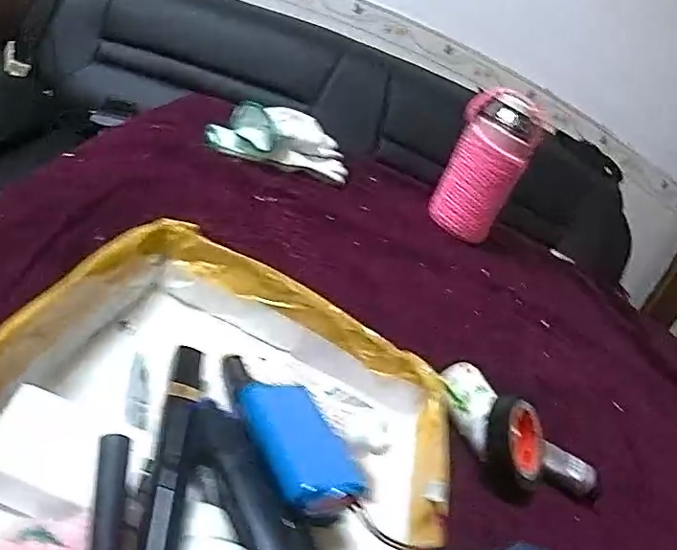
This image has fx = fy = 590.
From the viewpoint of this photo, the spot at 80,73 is 146.6 centimetres away.
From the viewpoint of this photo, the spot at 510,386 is 46.1 centimetres away.
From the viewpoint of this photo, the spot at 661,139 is 183.7 centimetres away.
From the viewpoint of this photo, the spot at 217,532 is 18.5 centimetres away.
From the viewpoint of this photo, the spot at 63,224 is 36.5 centimetres away.
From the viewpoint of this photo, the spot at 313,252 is 50.1 centimetres away.
